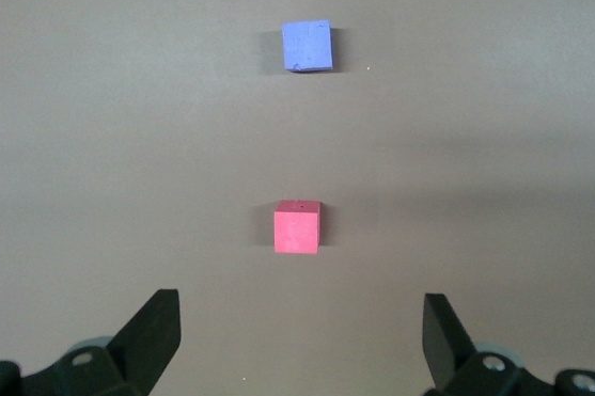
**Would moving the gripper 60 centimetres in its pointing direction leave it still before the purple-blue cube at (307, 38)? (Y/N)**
N

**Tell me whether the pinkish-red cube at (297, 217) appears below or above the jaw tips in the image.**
The pinkish-red cube at (297, 217) appears above the jaw tips in the image.

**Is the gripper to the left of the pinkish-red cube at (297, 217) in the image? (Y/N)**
N

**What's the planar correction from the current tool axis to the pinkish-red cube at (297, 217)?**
Shift 0.03 metres left and 0.05 metres down.

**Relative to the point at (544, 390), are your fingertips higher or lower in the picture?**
The fingertips are higher in the picture.

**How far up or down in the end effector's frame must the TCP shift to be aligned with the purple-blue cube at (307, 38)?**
You'd move 0.18 metres up.

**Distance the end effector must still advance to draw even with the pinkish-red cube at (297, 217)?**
Looks like 0.40 metres.

